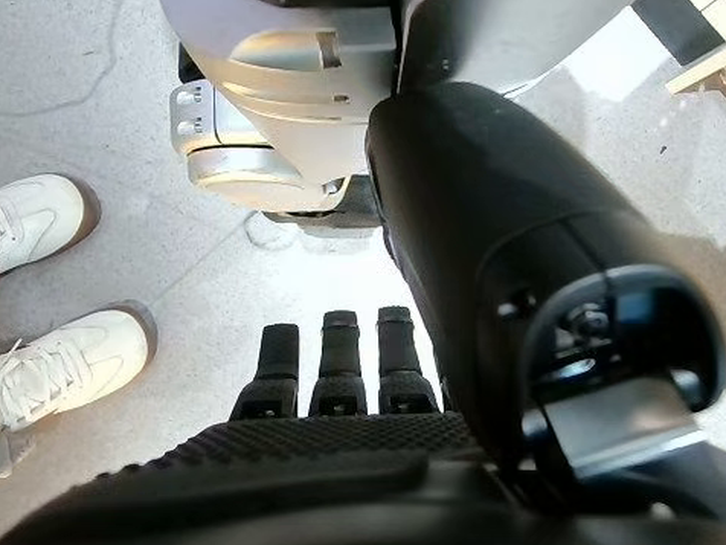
Please report the distance between the lens and the floor at (26, 22). Measure in centimetres. Reply in plain English.
I'd estimate 72.8 cm.
i need the depth for pixel (687, 237)
Measure in centimetres. Reply in plain English.
I'd estimate 79.3 cm.
The floor at (26, 22) is how far from pixel (324, 270)? Measure in centimetres. Reply in plain English.
It's about 62.3 cm.
